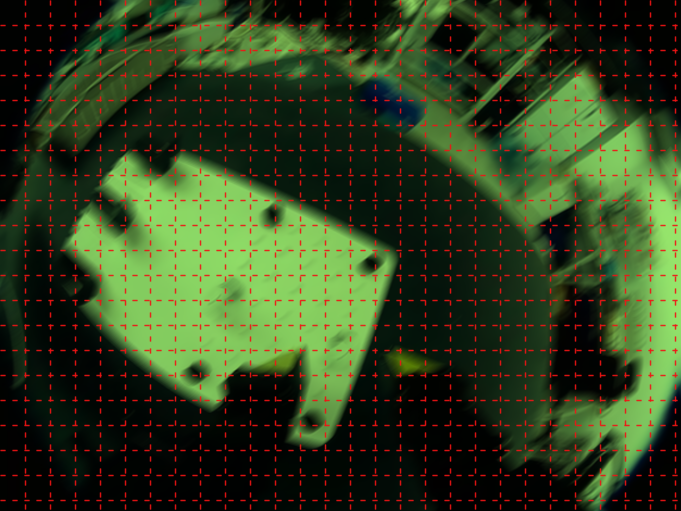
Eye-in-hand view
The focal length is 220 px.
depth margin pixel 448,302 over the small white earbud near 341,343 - 0.057 meters
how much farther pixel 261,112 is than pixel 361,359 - 0.046 meters
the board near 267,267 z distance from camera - 0.147 meters
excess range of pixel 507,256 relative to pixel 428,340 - 0.077 meters
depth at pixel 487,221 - 0.260 meters
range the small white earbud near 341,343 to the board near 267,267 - 0.071 meters
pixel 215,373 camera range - 0.116 meters
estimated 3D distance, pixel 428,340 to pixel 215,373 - 0.168 meters
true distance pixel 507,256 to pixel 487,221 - 0.056 meters
